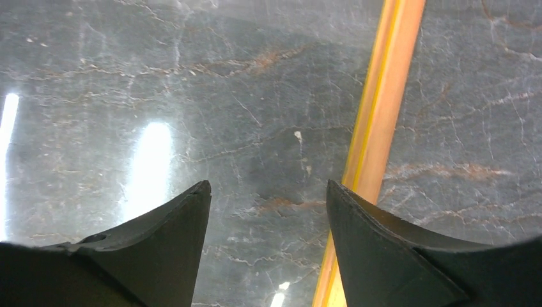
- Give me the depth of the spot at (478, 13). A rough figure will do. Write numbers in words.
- One hundred eighty-four millimetres
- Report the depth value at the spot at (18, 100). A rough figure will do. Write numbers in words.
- One hundred ninety-eight millimetres
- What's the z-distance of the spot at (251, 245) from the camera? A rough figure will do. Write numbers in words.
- One hundred ninety-seven millimetres
